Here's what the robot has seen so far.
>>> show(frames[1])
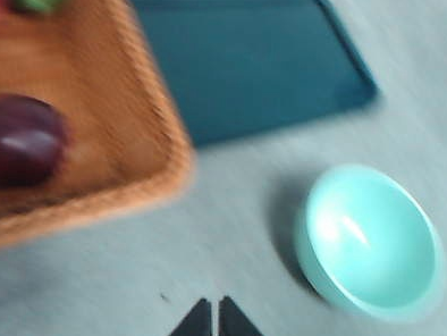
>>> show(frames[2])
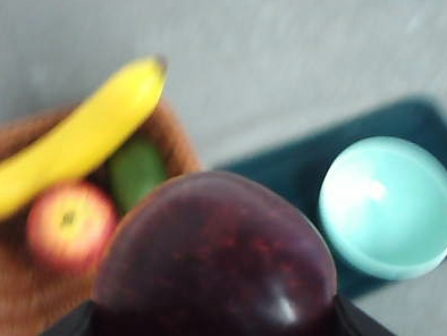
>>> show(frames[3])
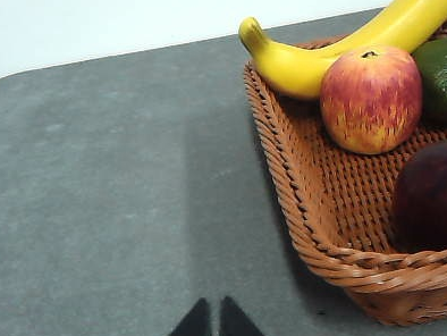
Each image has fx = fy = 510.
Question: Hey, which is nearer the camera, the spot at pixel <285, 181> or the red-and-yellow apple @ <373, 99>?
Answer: The spot at pixel <285, 181>

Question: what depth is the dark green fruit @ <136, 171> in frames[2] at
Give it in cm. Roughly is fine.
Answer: 41 cm

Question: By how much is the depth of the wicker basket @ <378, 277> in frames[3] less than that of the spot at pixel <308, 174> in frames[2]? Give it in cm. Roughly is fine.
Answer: 31 cm

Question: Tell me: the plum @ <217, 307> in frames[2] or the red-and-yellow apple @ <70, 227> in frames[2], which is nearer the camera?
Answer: The plum

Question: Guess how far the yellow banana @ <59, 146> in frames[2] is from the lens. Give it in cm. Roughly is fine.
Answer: 40 cm

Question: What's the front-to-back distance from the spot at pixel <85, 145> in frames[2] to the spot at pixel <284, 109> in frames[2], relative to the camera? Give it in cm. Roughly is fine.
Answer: 14 cm

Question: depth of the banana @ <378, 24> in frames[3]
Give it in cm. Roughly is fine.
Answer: 41 cm

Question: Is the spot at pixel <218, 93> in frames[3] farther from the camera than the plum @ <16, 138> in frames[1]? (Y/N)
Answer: Y

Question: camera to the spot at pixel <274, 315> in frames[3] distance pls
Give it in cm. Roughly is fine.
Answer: 27 cm

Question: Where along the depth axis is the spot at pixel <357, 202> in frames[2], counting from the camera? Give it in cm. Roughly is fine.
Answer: 50 cm

